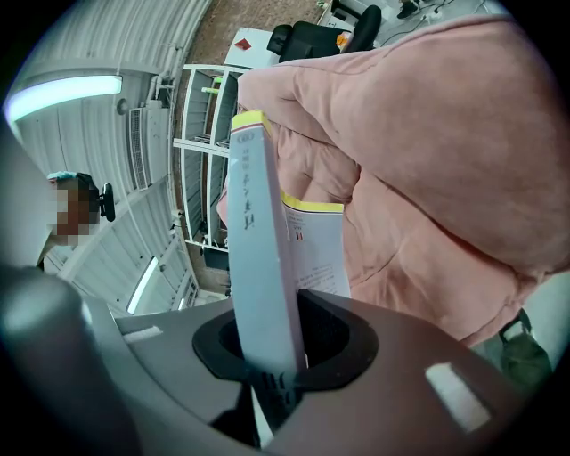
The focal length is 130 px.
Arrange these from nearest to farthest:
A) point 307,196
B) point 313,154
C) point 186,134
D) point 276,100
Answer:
point 276,100, point 313,154, point 307,196, point 186,134

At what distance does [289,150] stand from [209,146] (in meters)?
1.662

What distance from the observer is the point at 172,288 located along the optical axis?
3.770m

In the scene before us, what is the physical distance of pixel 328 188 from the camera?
0.395 meters

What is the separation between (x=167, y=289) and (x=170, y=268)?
786 mm

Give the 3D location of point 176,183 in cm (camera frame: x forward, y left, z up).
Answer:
(245.9, 242.5, 95.7)

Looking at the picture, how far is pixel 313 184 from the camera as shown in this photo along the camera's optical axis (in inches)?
17.54

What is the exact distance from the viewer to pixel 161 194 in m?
2.473

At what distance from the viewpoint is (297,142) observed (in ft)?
1.264

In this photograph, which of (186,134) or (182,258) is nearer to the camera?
(186,134)

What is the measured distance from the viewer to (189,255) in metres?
4.122

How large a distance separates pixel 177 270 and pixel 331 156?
590.3 centimetres

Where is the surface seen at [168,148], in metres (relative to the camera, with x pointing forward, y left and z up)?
(1.816, 2.152, 1.432)

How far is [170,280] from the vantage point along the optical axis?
3.616 m

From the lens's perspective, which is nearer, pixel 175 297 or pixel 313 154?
pixel 313 154

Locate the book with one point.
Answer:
(263, 259)

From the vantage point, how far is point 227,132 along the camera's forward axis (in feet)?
6.033

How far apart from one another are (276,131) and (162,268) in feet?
12.851
